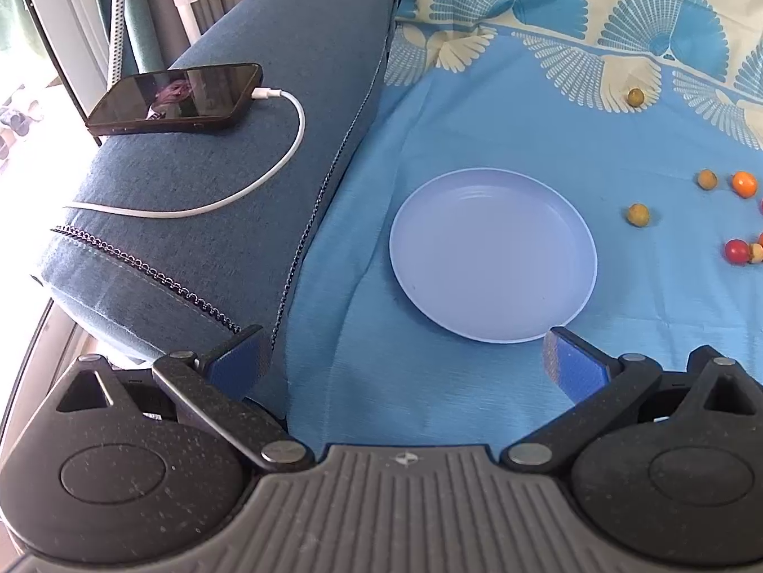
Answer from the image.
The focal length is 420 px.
[request] To centre the black phone in the shot, which way should the camera pan, right or left? Format: JSON
[reply] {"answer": "left"}
[request] If we cropped this photo down to only its right half, would the black phone still be in it? Format: JSON
[reply] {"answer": "no"}
